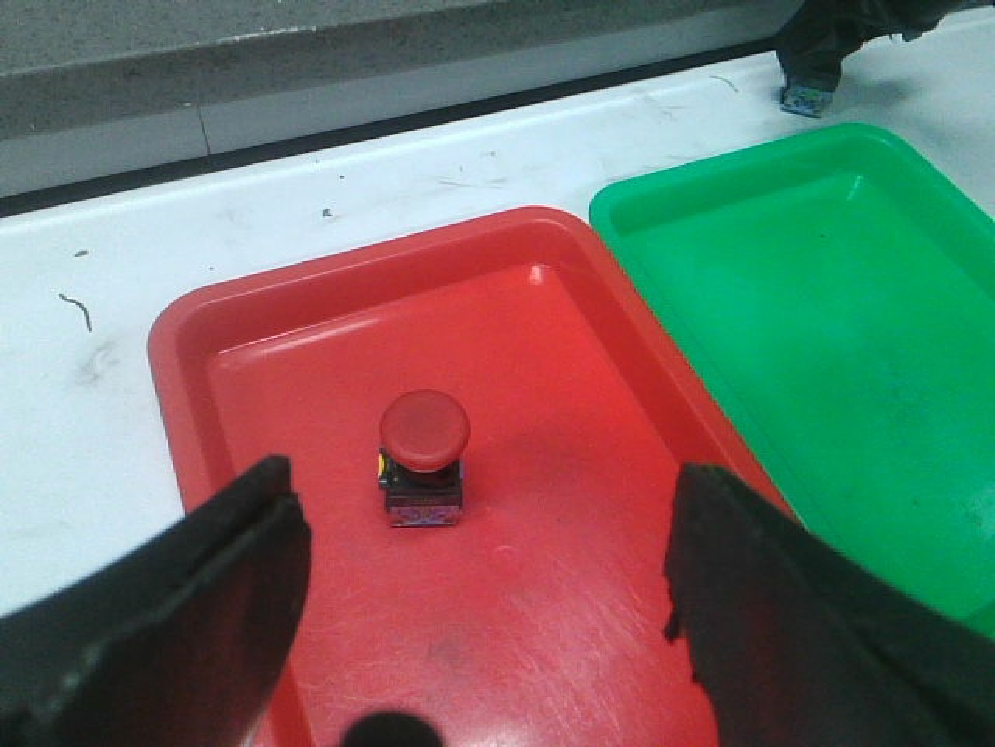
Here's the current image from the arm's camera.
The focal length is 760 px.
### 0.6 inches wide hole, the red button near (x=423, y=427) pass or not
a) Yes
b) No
b

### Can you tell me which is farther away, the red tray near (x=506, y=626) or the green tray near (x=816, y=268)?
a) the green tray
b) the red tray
a

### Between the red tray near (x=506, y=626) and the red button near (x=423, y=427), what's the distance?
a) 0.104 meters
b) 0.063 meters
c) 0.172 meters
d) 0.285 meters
a

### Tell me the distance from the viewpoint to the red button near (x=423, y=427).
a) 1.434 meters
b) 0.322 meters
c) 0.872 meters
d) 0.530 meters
b

